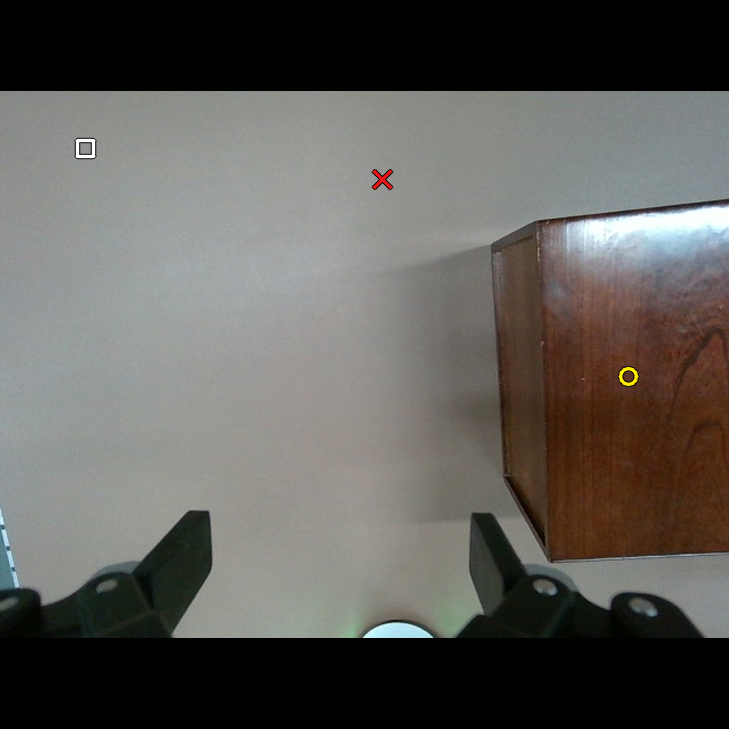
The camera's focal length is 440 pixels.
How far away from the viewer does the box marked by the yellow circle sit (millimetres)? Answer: The depth is 416 millimetres.
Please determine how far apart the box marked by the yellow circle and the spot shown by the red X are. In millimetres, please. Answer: Roughly 396 millimetres.
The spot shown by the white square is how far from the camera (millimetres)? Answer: Close to 621 millimetres.
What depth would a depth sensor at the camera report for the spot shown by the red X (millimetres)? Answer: About 600 millimetres.
